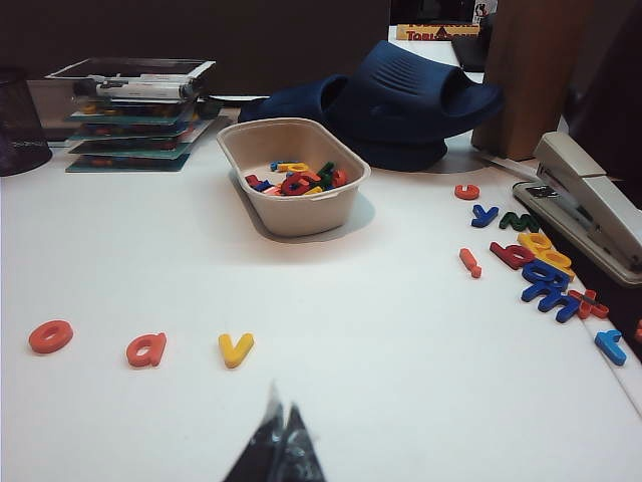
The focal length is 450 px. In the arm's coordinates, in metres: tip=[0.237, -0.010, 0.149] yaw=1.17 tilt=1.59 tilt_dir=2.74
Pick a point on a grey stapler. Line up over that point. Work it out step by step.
Grey stapler: pixel (576, 198)
Going straight down, the gripper lands: below the picture
Gap right in the picture ≈ 0.212 m
Gap up in the picture ≈ 0.293 m
Picture right, in the arm's axes = (cos(yaw), sin(yaw)) = (cos(1.17), sin(1.17)) = (0.390, 0.921)
Picture up, in the arm's axes = (-sin(yaw), cos(yaw)) = (-0.921, 0.390)
Move = gap right × picture right + gap up × picture up = 0.212 × (0.390, 0.921) + 0.293 × (-0.921, 0.390) = (-0.187, 0.310) m
Target = tip + move = (0.237, -0.010) + (-0.187, 0.310) = (0.050, 0.300) m
Length of the move = √((-0.187)² + 0.310²) = 0.362 m
Already lined up (within 0.02 m)? 0.362 ≥ 0.02, so no
